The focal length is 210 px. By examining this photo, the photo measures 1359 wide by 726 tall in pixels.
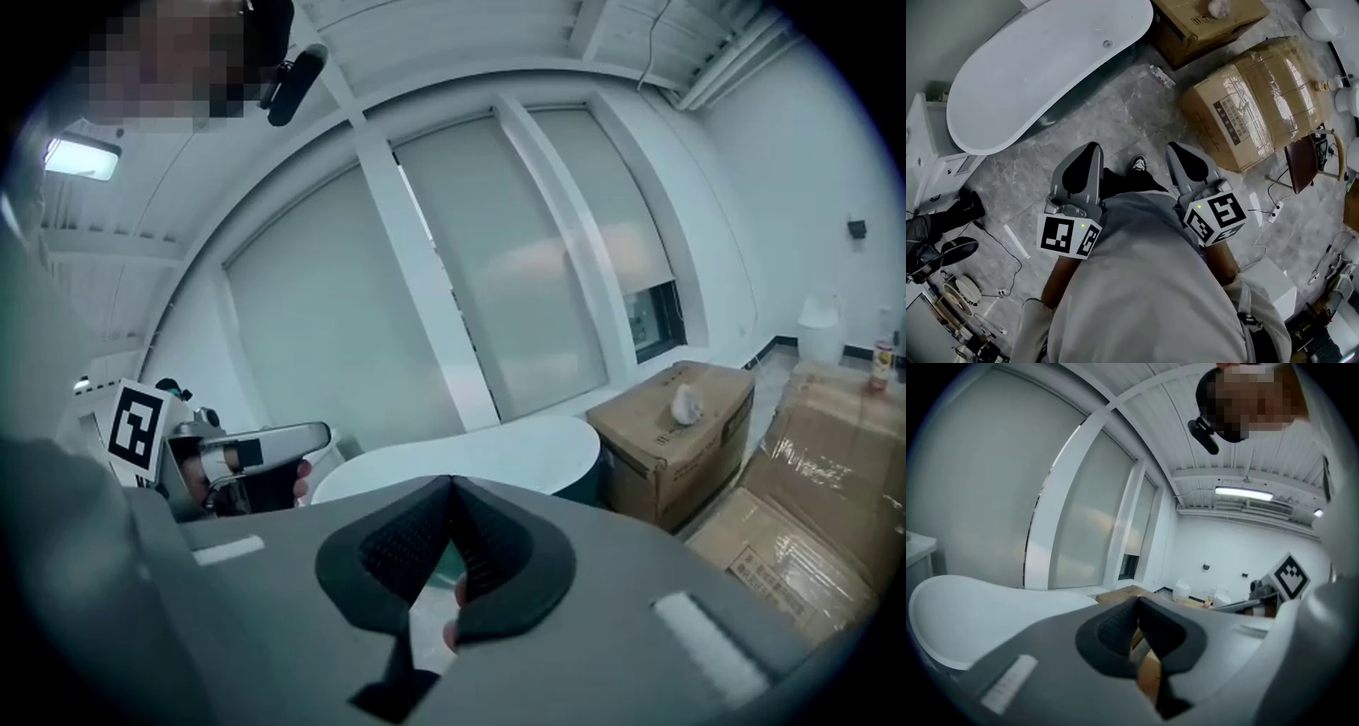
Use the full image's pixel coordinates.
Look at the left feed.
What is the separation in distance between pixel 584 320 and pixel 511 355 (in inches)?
22.29

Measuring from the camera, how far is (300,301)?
135.3cm

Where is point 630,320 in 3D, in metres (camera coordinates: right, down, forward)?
(1.424, -0.355, 1.408)

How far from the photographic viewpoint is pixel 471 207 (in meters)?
1.229

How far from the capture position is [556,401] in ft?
4.584

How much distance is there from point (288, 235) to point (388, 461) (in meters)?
1.846

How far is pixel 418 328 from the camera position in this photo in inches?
53.16

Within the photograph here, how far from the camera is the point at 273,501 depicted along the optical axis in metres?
0.147

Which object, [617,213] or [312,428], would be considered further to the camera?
[617,213]

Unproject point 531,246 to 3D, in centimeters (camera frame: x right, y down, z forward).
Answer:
(51.5, -78.7, 125.5)

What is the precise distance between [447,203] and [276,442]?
1585 mm

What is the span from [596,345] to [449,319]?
41.20 inches

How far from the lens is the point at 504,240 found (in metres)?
1.256

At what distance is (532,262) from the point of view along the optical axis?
127.0 cm

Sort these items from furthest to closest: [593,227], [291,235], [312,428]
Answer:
[291,235]
[593,227]
[312,428]

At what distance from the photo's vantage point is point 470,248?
1273 millimetres

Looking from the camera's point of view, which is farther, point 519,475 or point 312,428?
point 519,475
